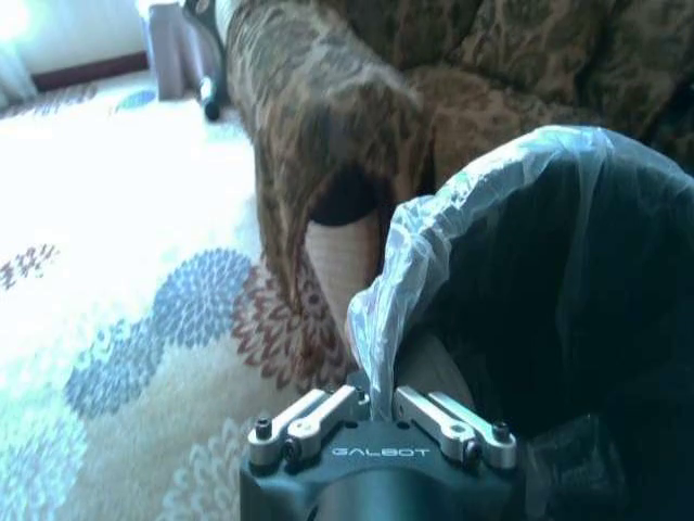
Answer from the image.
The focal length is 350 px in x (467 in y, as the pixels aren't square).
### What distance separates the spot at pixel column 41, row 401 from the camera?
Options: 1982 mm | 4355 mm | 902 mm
902 mm

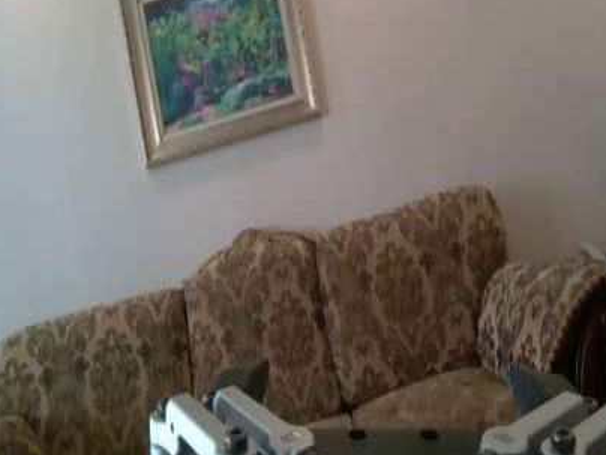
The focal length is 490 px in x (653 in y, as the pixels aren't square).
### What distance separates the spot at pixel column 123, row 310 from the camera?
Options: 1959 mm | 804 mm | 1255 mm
1959 mm

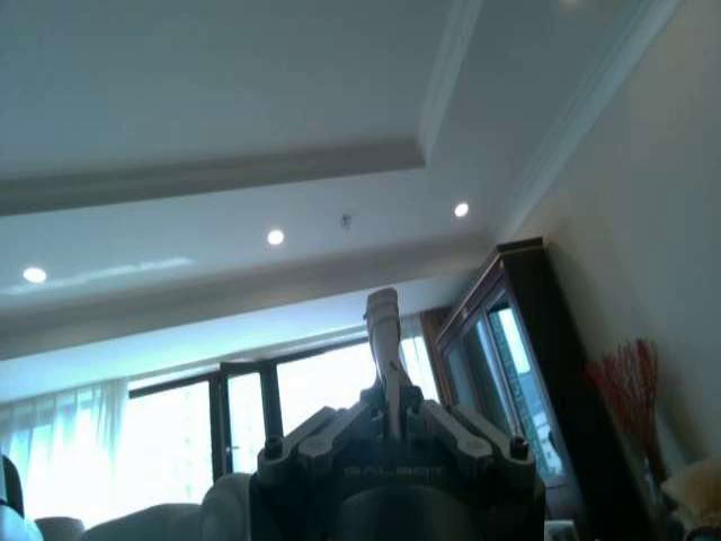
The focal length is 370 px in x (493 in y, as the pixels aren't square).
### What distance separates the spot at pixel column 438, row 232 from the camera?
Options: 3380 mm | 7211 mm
3380 mm

